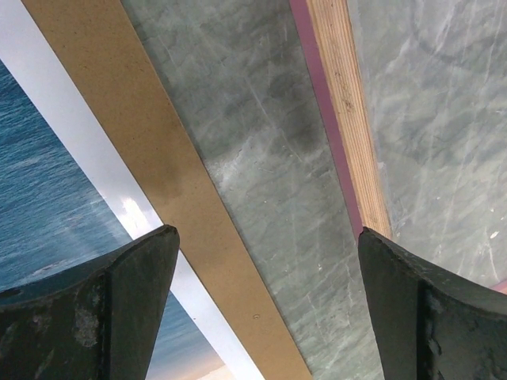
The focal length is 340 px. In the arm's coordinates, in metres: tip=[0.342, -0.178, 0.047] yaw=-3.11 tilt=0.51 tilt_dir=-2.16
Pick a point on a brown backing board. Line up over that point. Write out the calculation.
Brown backing board: at (86, 28)
Where the gripper would land: (246, 193)
Offset right in the image ≈ -0.059 m
Offset up in the image ≈ 0.080 m
Image right, in the arm's axes = (cos(yaw), sin(yaw)) = (cos(-3.11), sin(-3.11)) = (-1.000, -0.032)
Image up, in the arm's axes = (-sin(yaw), cos(yaw)) = (0.032, -1.000)
Move = offset right × image right + offset up × image up = -0.059 × (-1.000, -0.032) + 0.080 × (0.032, -1.000) = (0.062, -0.078) m
Target = tip + move = (0.342, -0.178) + (0.062, -0.078) = (0.404, -0.256) m
Length of the move = √(0.062² + (-0.078)²) = 0.100 m
Lined up before the move (within 0.02 m)? 0.100 ≥ 0.02, so no
